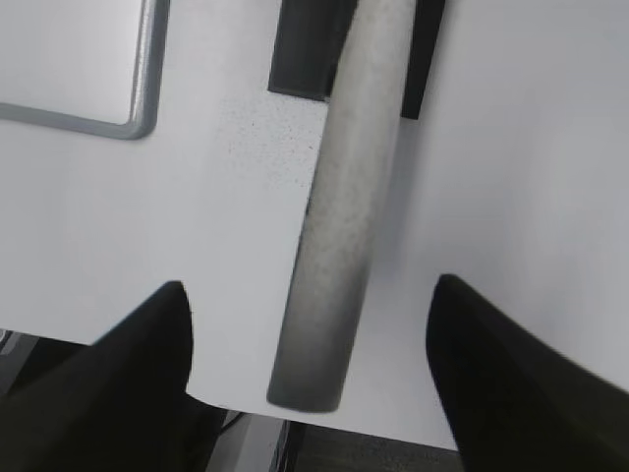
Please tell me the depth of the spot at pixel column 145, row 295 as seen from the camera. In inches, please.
10.8 inches.
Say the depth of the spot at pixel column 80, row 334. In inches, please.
11.0 inches.
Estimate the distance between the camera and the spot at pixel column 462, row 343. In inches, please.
4.0 inches.
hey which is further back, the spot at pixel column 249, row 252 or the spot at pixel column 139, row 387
The spot at pixel column 249, row 252.
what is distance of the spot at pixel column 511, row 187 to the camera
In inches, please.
10.2 inches.
